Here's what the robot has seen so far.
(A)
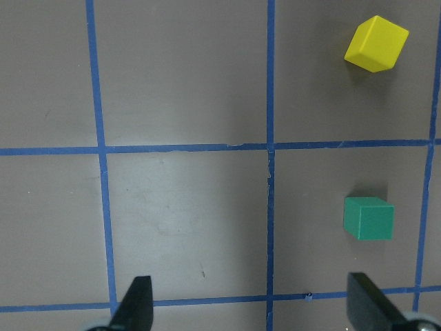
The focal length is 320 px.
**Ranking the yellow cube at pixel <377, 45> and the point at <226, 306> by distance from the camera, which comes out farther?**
The point at <226, 306>, by depth.

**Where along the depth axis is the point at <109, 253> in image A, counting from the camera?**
About 19 inches from the camera.

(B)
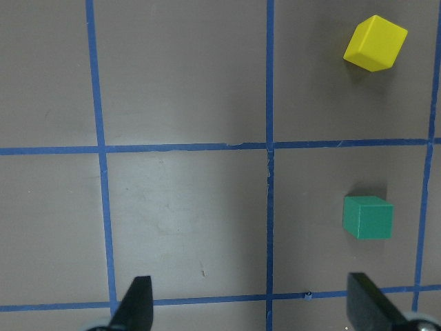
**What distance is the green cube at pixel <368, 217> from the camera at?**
17 inches, roughly.

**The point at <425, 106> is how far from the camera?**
It's 18 inches away.

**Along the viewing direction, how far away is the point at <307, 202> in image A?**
The point at <307, 202> in image A sits about 19 inches away.

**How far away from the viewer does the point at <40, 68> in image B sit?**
Somewhere near 17 inches.

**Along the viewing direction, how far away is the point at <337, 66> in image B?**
Roughly 18 inches.

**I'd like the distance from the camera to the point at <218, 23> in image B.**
The point at <218, 23> in image B sits about 17 inches away.

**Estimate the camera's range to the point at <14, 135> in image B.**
That's 17 inches.

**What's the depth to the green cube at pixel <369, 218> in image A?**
17 inches, roughly.

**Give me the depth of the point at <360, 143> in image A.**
Estimated at 19 inches.

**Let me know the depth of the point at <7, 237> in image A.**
18 inches from the camera.

